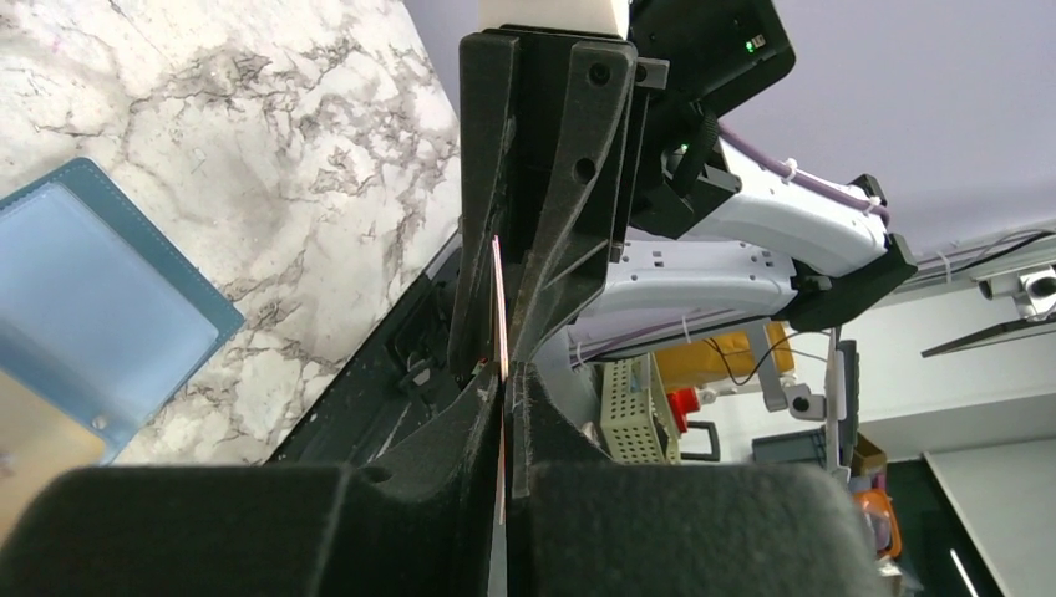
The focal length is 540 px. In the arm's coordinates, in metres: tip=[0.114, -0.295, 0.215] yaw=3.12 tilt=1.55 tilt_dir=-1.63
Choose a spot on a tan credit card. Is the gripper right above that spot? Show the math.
Tan credit card: pixel (49, 447)
Going straight down, the gripper lands at: (61, 485)
Error right in the image: about -0.015 m
Error up in the image: about 0.009 m
Image right, in the arm's axes = (cos(yaw), sin(yaw)) = (cos(3.12), sin(3.12)) = (-1.000, 0.022)
Image up, in the arm's axes = (-sin(yaw), cos(yaw)) = (-0.022, -1.000)
Move = error right * image right + error up * image up = -0.015 * (-1.000, 0.022) + 0.009 * (-0.022, -1.000) = (0.015, -0.009) m
Target = tip + move = (0.114, -0.295) + (0.015, -0.009) = (0.129, -0.304) m
Length of the move = sqrt(0.015^2 + (-0.009)^2) = 0.017 m
Lined up (within 0.02 m)? 0.017 < 0.02, so yes
